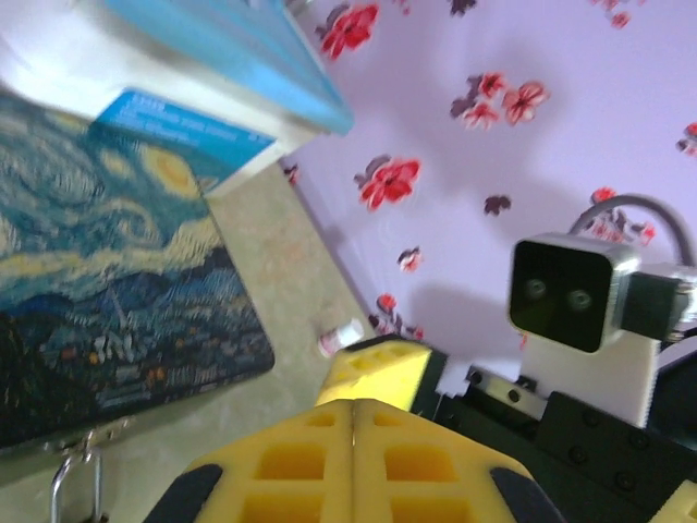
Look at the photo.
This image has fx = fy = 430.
distance from camera to the spot at pixel [383, 209]	0.743m
distance from camera to the spot at pixel [280, 88]	0.310m
distance from camera to the spot at pixel [113, 338]	0.195m
distance from camera to the spot at pixel [40, 52]	0.213m
distance from camera to the spot at pixel [171, 306]	0.234m
